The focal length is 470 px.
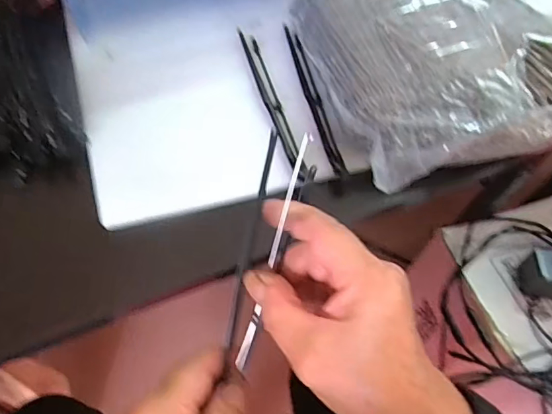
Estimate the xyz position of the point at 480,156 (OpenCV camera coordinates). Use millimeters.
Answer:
(158, -39, 378)

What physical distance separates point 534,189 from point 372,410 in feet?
2.965

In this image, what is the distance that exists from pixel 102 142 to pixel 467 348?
51.8cm

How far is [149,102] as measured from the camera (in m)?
0.401

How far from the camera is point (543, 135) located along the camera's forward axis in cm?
37.5

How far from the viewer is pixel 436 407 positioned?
9.02 inches

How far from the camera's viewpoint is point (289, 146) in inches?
14.72

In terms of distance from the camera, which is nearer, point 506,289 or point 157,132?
point 157,132

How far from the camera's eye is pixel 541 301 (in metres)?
0.709

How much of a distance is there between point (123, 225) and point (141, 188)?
36 millimetres

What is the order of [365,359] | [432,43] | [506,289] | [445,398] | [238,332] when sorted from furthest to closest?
[506,289] > [432,43] > [238,332] > [445,398] > [365,359]

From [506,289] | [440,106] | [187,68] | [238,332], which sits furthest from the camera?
[506,289]

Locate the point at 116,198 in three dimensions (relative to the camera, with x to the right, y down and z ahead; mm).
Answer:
(-118, -6, 338)

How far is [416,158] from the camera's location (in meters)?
0.330

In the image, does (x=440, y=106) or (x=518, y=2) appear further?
(x=518, y=2)

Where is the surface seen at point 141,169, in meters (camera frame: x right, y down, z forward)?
(-0.106, -0.030, 0.364)

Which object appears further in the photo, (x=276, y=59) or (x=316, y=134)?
(x=276, y=59)

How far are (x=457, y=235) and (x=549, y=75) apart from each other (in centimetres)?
35.2

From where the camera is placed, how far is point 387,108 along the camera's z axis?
347 millimetres

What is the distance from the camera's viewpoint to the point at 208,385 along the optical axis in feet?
0.812

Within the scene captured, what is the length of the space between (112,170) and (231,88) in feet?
0.452

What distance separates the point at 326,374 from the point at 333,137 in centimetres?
21.4

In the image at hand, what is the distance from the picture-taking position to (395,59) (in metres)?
0.365
